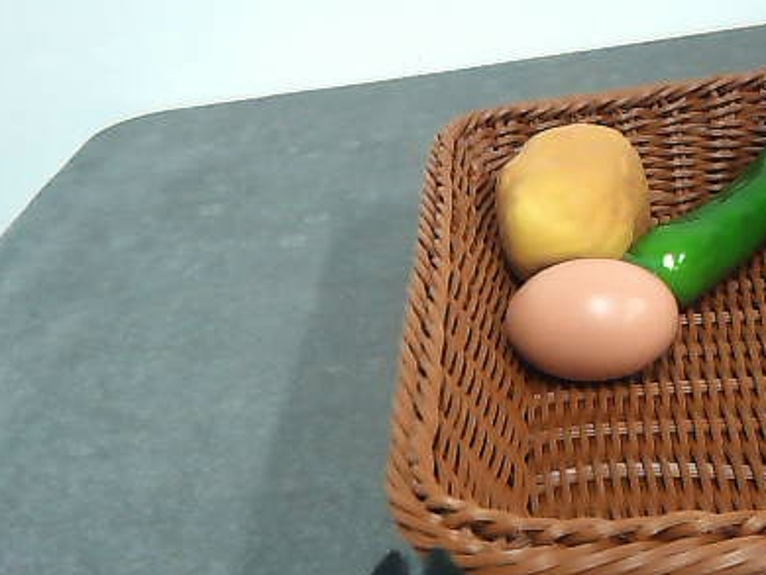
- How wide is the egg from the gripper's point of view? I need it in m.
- 0.042 m
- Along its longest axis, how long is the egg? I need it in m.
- 0.059 m
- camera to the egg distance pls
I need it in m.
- 0.303 m
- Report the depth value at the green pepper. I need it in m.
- 0.341 m
